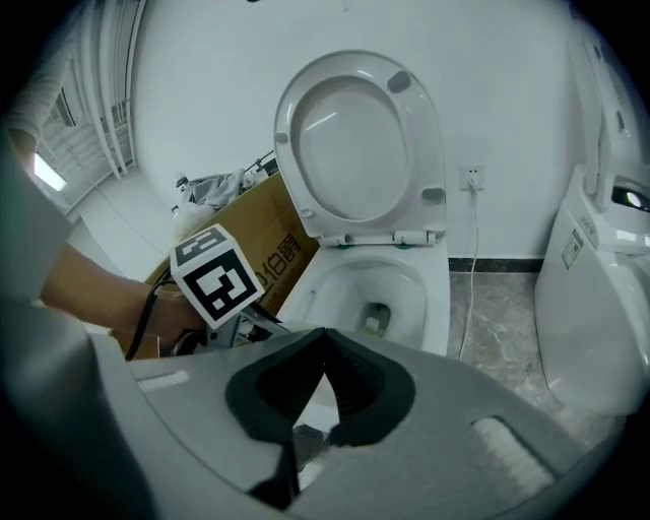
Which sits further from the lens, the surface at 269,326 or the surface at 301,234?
the surface at 301,234
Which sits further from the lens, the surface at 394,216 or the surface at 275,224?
the surface at 275,224
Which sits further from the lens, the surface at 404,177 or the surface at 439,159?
the surface at 404,177
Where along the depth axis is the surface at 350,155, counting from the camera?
roughly 27.5cm
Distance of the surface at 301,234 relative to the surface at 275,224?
roughly 11.2cm
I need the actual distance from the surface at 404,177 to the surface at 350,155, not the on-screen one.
roughly 11.3cm
